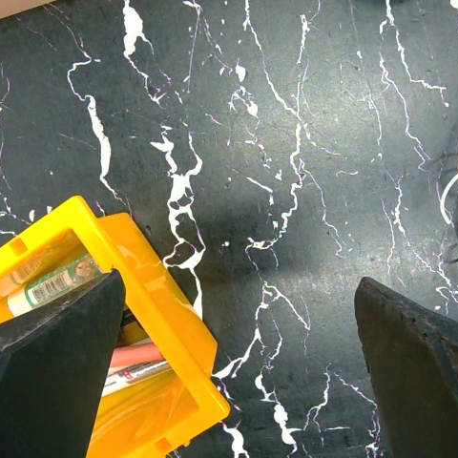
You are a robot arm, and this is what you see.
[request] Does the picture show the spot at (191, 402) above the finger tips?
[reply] No
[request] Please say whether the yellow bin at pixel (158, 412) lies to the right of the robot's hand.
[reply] No
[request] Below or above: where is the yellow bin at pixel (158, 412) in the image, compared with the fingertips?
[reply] Below
